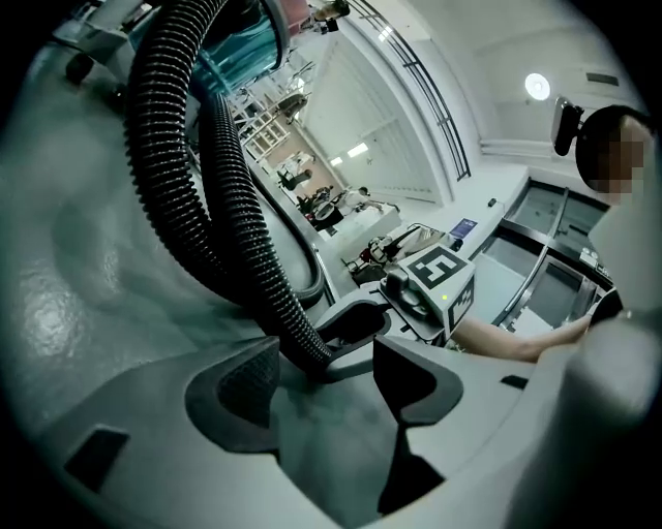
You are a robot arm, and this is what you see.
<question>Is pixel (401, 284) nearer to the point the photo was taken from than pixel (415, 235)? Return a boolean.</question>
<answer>true</answer>
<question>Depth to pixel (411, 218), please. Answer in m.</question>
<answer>~3.25 m</answer>
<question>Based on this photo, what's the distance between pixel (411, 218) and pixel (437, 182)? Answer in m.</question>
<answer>~0.97 m</answer>
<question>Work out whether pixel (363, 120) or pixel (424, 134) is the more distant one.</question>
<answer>pixel (363, 120)</answer>
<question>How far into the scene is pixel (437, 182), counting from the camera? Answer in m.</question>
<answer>~2.51 m</answer>
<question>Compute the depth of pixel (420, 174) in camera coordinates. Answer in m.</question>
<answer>~2.99 m</answer>
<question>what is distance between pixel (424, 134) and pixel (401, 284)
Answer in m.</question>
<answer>~3.30 m</answer>
